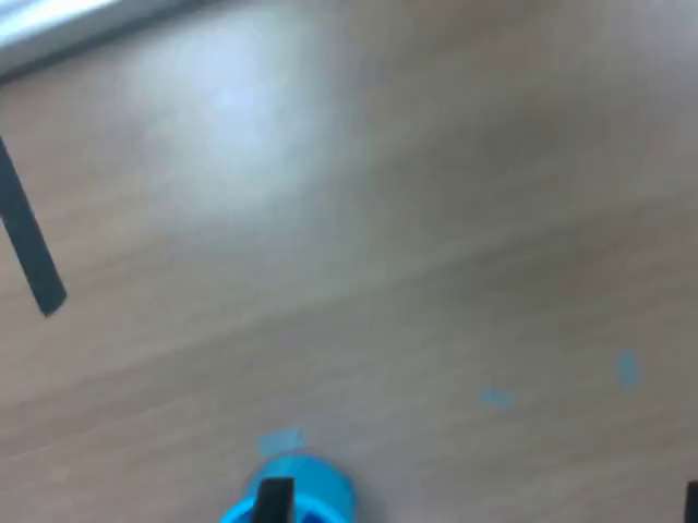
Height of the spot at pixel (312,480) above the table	3.1 cm
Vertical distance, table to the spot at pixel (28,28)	5.8 cm
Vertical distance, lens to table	46.0 cm
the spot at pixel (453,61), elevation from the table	0.0 cm
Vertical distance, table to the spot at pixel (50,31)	5.3 cm
